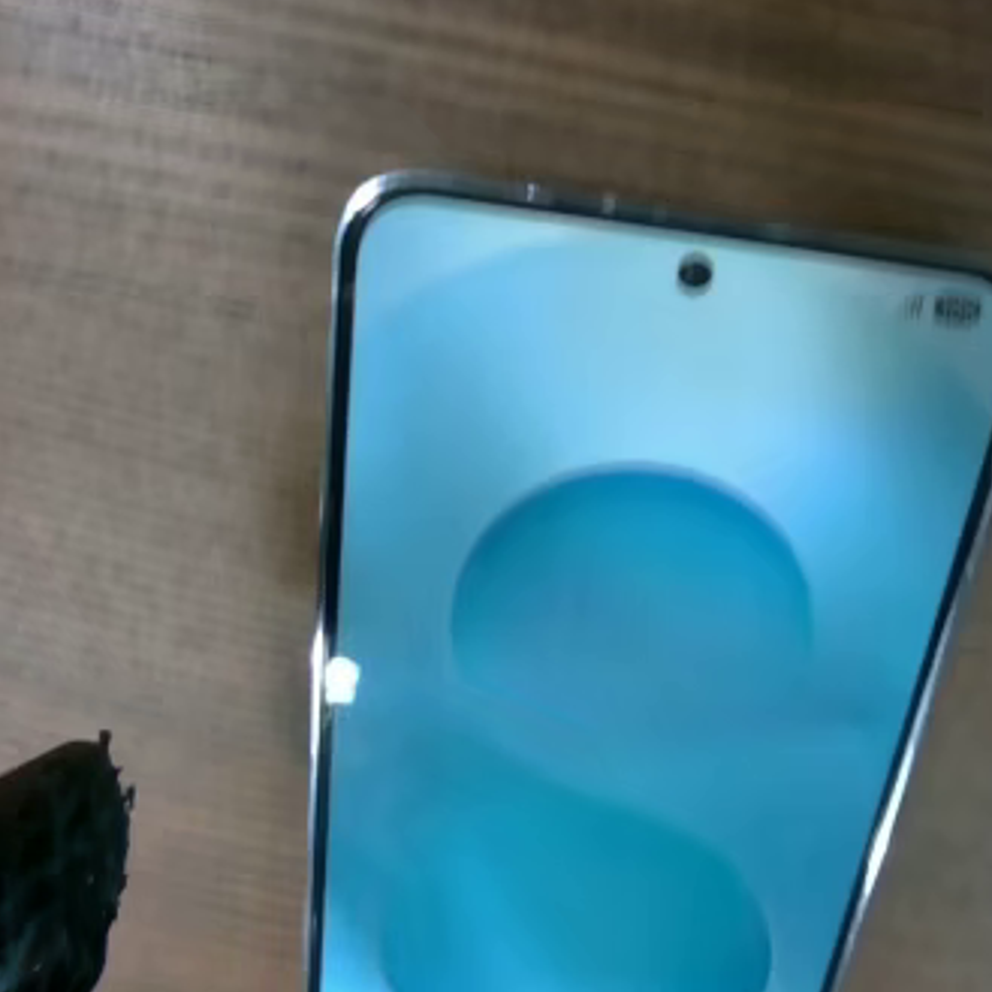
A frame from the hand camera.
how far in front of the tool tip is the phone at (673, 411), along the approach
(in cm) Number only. 2.5
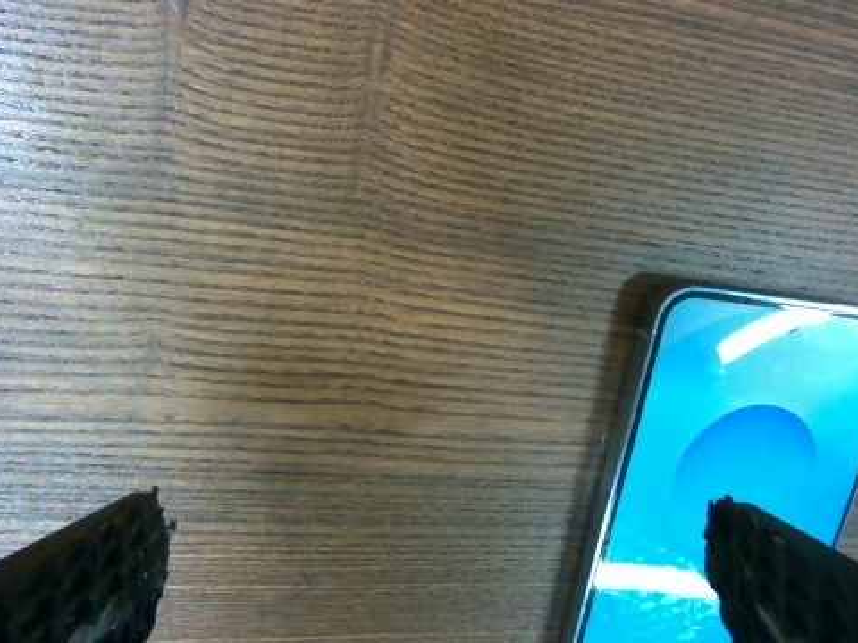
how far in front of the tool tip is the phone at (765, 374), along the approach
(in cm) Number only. 4.8
